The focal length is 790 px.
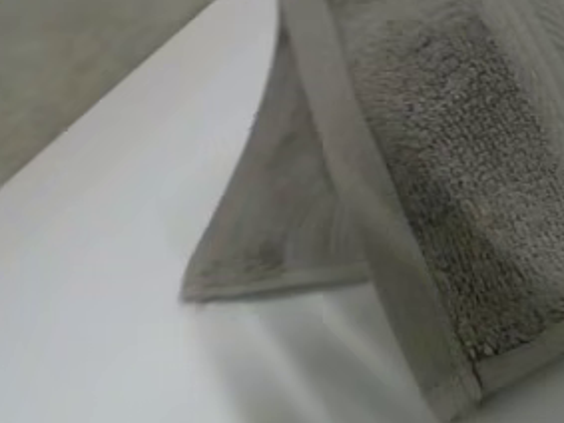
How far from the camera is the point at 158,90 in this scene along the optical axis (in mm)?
606

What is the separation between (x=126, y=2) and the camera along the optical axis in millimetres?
665

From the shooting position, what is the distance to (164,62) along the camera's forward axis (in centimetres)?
64.6

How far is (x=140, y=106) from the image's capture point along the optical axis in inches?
23.66

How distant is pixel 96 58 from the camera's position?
2.207 feet

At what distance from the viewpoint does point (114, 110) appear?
63.5cm

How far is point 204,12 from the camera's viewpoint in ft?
2.236

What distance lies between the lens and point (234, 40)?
0.584 meters

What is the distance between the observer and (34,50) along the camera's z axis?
2.145 feet
